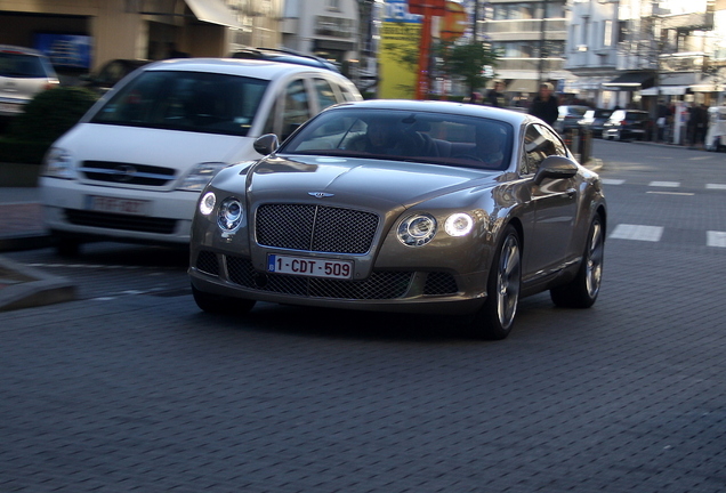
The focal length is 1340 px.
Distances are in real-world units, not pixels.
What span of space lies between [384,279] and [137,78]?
505cm

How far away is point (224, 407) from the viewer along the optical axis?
548 centimetres

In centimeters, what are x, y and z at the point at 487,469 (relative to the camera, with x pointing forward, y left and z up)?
(476, -45, -79)

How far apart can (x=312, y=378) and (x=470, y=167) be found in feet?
8.00

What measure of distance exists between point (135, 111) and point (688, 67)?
6713 cm

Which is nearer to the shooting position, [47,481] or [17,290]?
[47,481]

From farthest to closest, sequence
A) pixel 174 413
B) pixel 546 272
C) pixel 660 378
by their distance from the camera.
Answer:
pixel 546 272 → pixel 660 378 → pixel 174 413

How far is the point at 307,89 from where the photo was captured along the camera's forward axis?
38.9 ft

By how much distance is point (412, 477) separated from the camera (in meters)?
4.57

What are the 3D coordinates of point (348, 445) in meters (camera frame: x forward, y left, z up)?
(4.98, 0.05, -0.74)

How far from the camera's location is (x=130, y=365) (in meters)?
6.29

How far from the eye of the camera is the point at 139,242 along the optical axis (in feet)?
32.8

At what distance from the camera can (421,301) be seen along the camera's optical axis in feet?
23.9

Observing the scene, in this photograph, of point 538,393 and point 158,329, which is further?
point 158,329

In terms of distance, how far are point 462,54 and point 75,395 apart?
1890 centimetres

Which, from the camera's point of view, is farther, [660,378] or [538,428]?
[660,378]

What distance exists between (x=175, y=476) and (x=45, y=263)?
6.16 m

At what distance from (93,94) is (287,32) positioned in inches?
1620

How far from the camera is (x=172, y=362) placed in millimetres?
6453

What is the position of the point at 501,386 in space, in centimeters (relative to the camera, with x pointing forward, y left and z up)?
(636, -66, -67)

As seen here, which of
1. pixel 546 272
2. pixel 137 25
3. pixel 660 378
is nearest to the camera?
pixel 660 378

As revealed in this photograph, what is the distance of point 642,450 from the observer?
5.21m

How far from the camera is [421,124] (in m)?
8.59
